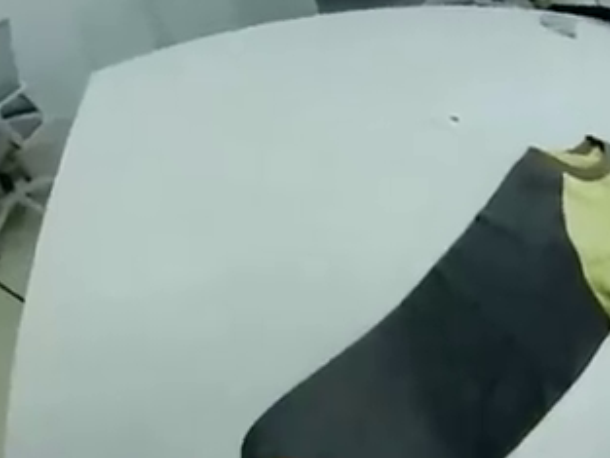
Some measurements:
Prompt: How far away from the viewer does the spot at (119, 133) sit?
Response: Around 0.524 m.

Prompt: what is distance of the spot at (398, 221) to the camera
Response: 0.338 m or so.

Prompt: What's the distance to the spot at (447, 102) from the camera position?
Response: It's about 0.502 m away.

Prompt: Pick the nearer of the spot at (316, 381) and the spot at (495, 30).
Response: I'd say the spot at (316, 381).

